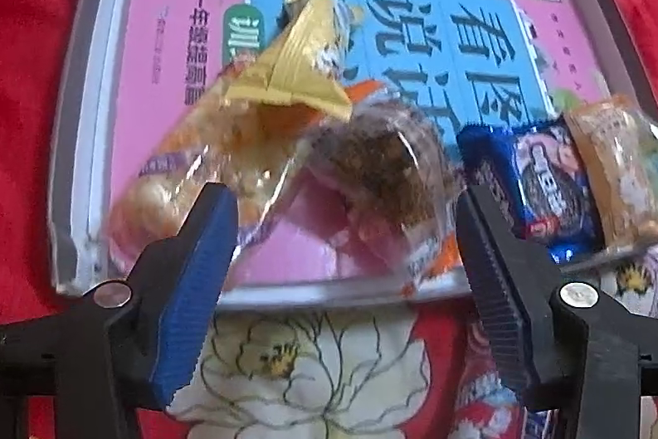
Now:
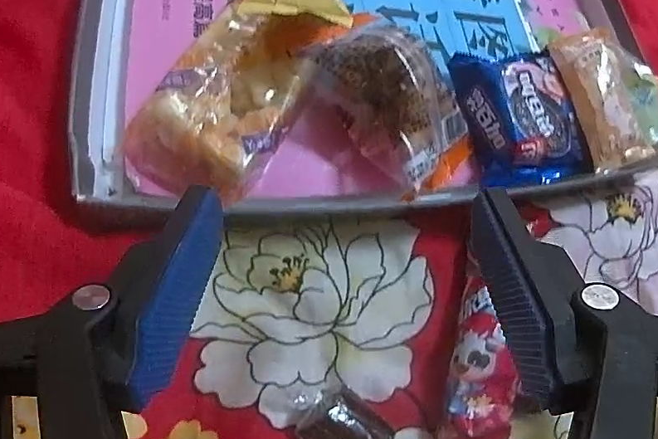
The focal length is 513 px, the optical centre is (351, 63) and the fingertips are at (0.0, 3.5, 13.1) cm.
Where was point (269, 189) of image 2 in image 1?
[260, 275]
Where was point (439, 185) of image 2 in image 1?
[441, 271]
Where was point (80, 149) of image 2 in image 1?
[60, 234]
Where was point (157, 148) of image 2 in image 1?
[141, 233]
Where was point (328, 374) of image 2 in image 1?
out of view
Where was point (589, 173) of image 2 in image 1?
[601, 250]
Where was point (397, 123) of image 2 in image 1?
[398, 214]
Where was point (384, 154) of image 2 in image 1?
[383, 242]
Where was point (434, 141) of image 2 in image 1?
[437, 230]
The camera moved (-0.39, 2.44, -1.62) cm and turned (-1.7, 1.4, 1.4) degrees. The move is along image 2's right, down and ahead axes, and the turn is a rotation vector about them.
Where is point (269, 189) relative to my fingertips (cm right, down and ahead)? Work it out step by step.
In image 1: (260, 275)
Lens distortion: too large to triangulate
Depth ~ 19.9 cm
Right of the camera ~ -3.3 cm
Down from the camera ~ 5.0 cm
Offset = (right, down, depth) - fingertips = (-3.3, 5.0, 19.9) - (0.0, 3.5, 13.1) = (-3.3, 1.5, 6.8) cm
Between the fingers? no
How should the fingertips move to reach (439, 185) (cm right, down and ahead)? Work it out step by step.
In image 1: (441, 271)
Lens distortion: too large to triangulate
Depth ~ 20.2 cm
Right of the camera ~ 3.6 cm
Down from the camera ~ 5.0 cm
Offset = (right, down, depth) - fingertips = (3.6, 5.0, 20.2) - (0.0, 3.5, 13.1) = (3.6, 1.5, 7.1) cm
Between the fingers? no
